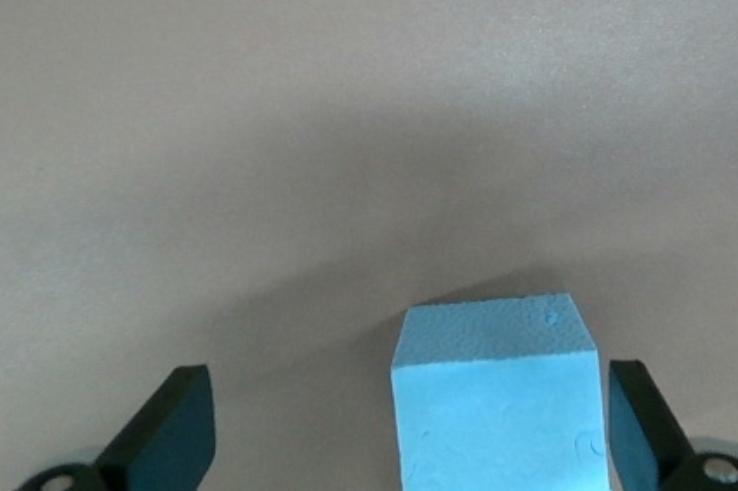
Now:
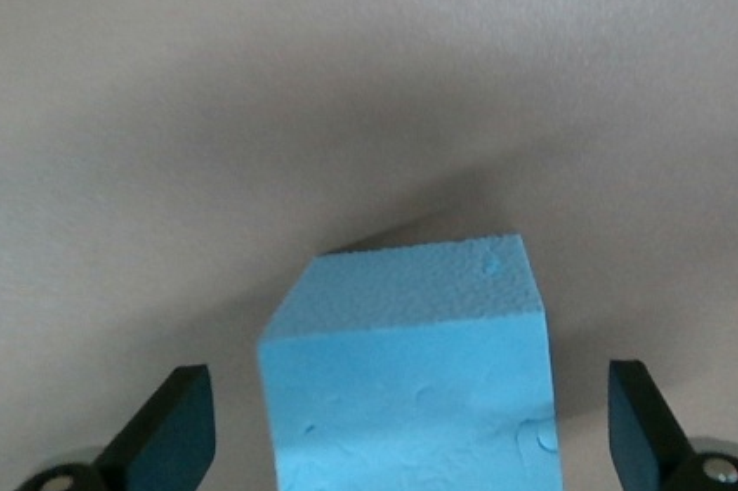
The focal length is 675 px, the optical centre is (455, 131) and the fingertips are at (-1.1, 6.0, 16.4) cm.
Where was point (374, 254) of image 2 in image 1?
[457, 306]
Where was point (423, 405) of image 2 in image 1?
[508, 418]
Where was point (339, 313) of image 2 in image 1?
[445, 349]
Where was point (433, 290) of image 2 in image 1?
[511, 334]
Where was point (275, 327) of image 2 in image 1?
[399, 358]
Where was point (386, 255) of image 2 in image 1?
[467, 307]
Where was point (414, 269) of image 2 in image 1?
[492, 318]
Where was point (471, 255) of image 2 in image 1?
[534, 309]
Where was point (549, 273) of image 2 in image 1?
[594, 324]
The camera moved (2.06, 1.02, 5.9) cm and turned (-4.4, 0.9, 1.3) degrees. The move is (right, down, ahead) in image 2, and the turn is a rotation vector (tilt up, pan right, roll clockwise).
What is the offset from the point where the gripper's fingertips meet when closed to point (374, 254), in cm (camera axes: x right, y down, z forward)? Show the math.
Match in image 1: (457, 306)
Lens distortion: small
Without the rotation = (457, 306) rotated by (4.4, -0.9, -1.3) degrees = (450, 252)
Disparity in x = 450 - 374 = 76 px
Pixels from centre = 450 - 455 = -5 px
Depth = (focal length * move right - pixels from centre * move ahead) / disparity = (675 * 2.06 - (-5) * 5.9) / 76 = (1390.5 - (-29.5)) / 76 = 1420 / 76 = 18.7 cm
Right of the camera = (x - centre x) * depth / focal length = (374 - 455) * 18.7 / 675 = -2.2 cm
Down from the camera = (y - centre y) * depth / focal length = (254 - 131) * 18.7 / 675 = 3.4 cm
Offset = (right, down, depth) - fingertips = (-2.2, 3.4, 18.7) - (-1.1, 6.0, 16.4) = (-1.1, -2.6, 2.3) cm
Between the fingers? no
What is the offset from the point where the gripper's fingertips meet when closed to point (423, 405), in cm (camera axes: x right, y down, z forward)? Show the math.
Match in image 1: (508, 418)
Lens distortion: small
Without the rotation = (508, 418) rotated by (4.4, -0.9, -1.3) degrees = (502, 357)
Disparity in x = 502 - 423 = 79 px
Pixels from centre = 502 - 455 = 47 px
Depth = (focal length * move right - pixels from centre * move ahead) / disparity = (675 * 2.06 - 47 * 5.9) / 79 = (1390.5 - 277.3) / 79 = 1113.2 / 79 = 14.1 cm
Right of the camera = (x - centre x) * depth / focal length = (423 - 455) * 14.1 / 675 = -0.7 cm
Down from the camera = (y - centre y) * depth / focal length = (405 - 131) * 14.1 / 675 = 5.7 cm
Offset = (right, down, depth) - fingertips = (-0.7, 5.7, 14.1) - (-1.1, 6.0, 16.4) = (0.4, -0.3, -2.3) cm
Between the fingers? yes
